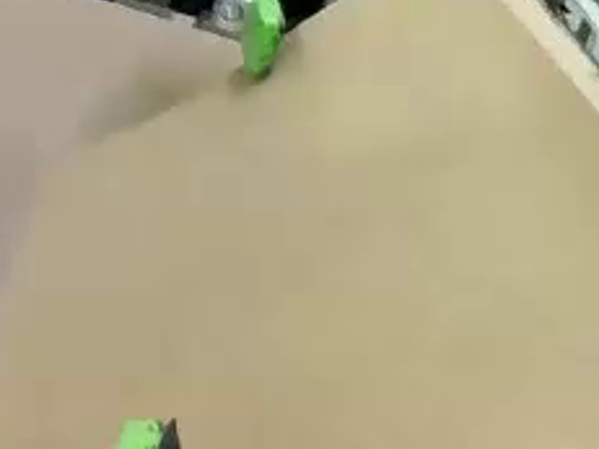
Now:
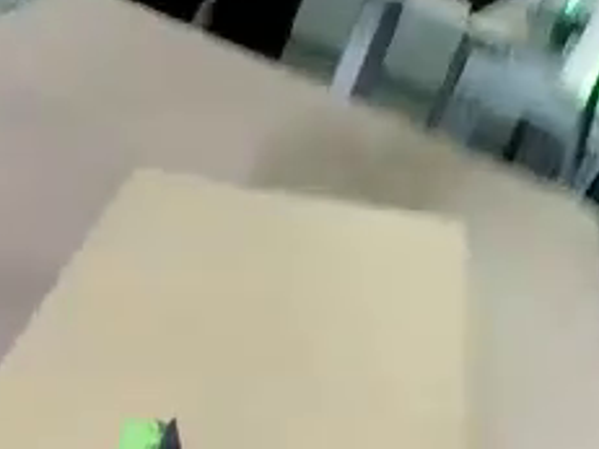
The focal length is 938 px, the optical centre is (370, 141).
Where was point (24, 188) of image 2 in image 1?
out of view
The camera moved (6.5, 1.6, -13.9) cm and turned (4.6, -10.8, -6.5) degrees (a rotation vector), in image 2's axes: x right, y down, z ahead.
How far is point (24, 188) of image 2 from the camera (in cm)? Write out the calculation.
Same point in image 1: out of view, so can't triangulate
Depth ≈ 58.8 cm
